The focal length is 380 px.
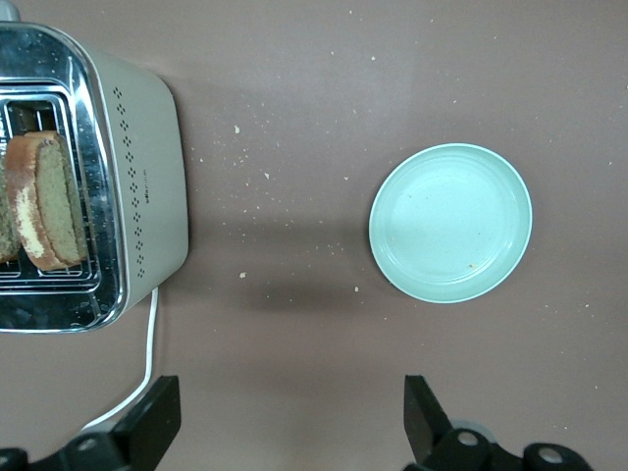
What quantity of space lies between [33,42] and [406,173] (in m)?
0.371

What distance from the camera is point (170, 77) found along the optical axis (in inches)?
17.61

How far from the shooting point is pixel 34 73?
0.276 metres

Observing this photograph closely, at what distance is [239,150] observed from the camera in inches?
18.35

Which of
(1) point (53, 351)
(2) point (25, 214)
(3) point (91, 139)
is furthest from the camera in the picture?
(1) point (53, 351)

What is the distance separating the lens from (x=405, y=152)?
0.465m

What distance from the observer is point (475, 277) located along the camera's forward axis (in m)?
0.493

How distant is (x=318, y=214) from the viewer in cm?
48.4

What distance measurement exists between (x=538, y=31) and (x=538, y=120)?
0.321 ft

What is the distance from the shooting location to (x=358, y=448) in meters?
0.567

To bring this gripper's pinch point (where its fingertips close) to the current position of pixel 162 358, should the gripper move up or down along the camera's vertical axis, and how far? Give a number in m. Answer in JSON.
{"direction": "down", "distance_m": 0.105}

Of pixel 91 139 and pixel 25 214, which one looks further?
pixel 91 139

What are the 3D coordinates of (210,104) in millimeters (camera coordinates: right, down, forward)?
(-128, -162, 454)

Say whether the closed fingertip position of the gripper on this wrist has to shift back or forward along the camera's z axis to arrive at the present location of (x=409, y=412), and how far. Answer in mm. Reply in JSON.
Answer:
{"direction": "back", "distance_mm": 22}

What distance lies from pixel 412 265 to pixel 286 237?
0.549 ft

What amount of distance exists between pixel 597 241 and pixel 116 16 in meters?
0.650

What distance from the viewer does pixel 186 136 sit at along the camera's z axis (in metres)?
0.463

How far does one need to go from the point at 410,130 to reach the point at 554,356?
37.5 centimetres

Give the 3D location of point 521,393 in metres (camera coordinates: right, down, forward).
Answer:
(0.293, 0.222, 0.542)

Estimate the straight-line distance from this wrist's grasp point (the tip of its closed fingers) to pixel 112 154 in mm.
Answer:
244

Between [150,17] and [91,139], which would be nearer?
[91,139]

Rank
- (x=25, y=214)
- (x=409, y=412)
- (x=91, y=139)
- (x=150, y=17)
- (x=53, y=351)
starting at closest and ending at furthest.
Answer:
(x=409, y=412) < (x=25, y=214) < (x=91, y=139) < (x=150, y=17) < (x=53, y=351)

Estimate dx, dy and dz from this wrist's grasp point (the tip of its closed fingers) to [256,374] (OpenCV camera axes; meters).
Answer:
(-0.076, 0.129, 0.374)

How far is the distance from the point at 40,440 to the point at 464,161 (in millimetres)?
719

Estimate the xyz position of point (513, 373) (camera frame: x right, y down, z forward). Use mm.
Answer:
(278, 189, 534)

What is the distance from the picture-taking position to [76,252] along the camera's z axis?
0.296 m
